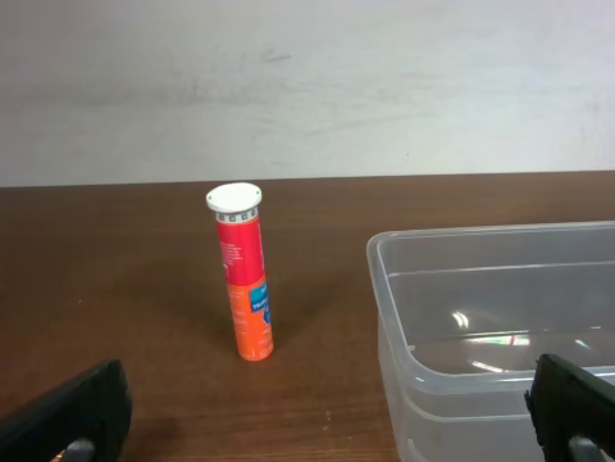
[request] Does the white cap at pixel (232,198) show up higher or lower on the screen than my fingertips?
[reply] In the picture, the white cap at pixel (232,198) appears higher than the fingertips.
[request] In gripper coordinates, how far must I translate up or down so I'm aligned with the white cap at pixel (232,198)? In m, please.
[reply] You'd move 0.024 m down.
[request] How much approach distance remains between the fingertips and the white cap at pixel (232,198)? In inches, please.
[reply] About 6.9 in along the axis.
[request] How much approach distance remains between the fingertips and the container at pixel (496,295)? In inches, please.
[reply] About 7.8 in along the axis.
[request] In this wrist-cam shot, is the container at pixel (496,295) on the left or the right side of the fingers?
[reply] Going by the photo, right.
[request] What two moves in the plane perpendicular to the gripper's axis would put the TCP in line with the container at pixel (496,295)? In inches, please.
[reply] Move 5.0 in right and 4.5 in down.
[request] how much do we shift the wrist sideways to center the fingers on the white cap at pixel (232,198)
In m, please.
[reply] From here, 0.064 m left.
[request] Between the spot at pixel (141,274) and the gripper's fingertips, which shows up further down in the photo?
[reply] The gripper's fingertips are further down in the photo.
